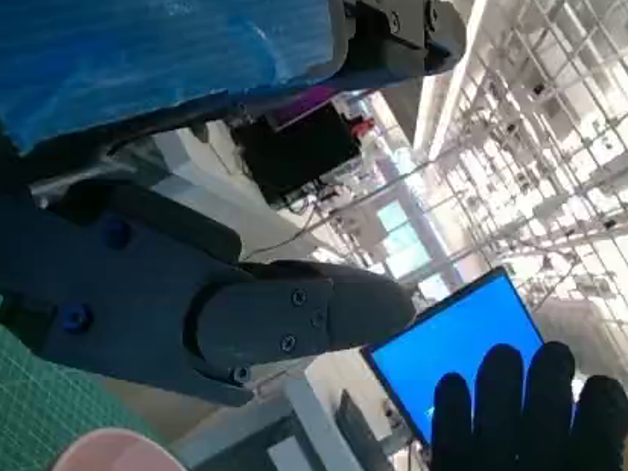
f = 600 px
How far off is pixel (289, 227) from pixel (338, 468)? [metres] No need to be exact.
1.1 m.

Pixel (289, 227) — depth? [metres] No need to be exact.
2.1 m.

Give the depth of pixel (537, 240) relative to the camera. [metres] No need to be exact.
5.5 m.

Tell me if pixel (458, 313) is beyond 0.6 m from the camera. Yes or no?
Yes.

